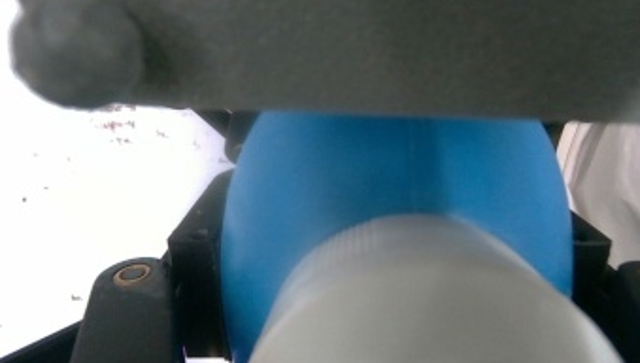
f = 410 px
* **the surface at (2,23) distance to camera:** 26.1 cm
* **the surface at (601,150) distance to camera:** 35.6 cm
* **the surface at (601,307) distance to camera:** 8.6 cm
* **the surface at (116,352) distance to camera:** 6.6 cm
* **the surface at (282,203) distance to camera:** 8.2 cm
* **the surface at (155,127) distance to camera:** 27.6 cm
